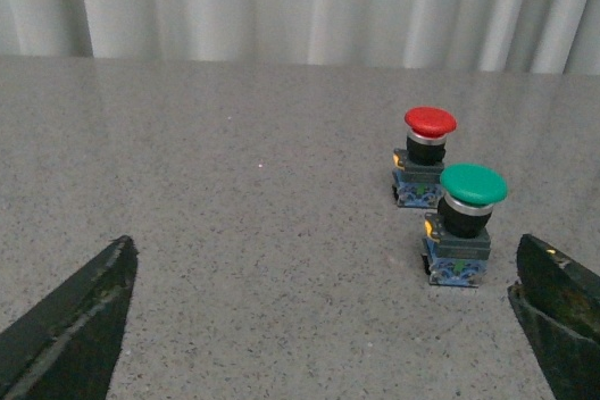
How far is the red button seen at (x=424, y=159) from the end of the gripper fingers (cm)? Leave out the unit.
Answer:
26.9
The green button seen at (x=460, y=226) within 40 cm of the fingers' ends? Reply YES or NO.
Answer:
YES
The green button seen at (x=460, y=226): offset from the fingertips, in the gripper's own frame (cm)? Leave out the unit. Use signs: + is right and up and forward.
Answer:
(10.2, -10.8, 13.5)
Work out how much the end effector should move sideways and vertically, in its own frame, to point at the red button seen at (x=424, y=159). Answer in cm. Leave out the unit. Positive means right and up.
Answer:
(10.4, -11.3)
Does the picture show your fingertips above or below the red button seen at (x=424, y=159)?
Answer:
below
